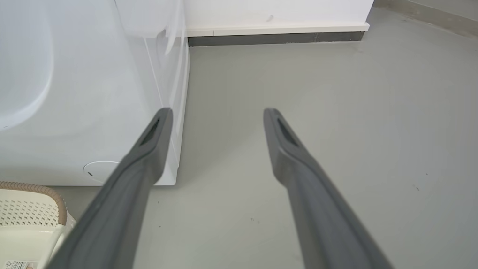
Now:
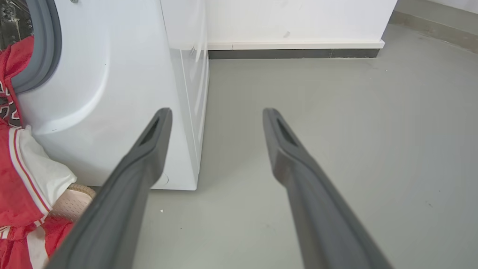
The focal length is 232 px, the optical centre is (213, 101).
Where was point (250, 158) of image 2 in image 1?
[233, 149]
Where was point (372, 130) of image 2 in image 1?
[358, 115]
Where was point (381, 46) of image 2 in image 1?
[366, 28]
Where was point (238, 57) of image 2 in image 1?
[220, 44]
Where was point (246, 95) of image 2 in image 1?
[229, 82]
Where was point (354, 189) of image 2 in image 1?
[341, 177]
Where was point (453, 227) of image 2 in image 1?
[442, 212]
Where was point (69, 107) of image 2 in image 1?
[19, 100]
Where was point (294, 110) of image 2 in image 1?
[279, 97]
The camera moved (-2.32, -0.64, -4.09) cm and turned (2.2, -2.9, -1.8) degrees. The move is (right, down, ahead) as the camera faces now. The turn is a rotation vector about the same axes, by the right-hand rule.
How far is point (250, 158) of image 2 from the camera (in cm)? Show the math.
In image 1: (233, 149)
Lens distortion: small
Without the rotation = (233, 149) rotated by (-2.2, 2.9, 1.8) degrees = (243, 159)
Shift in x = 243 − 250 = -7 px, too small to triangulate
Depth by eye ≈ 61.7 cm
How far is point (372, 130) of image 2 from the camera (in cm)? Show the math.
In image 1: (358, 115)
Lens distortion: small
Without the rotation = (358, 115) rotated by (-2.2, 2.9, 1.8) degrees = (375, 130)
Shift in x = 375 − 372 = 3 px, too small to triangulate
Depth by eye ≈ 66.0 cm
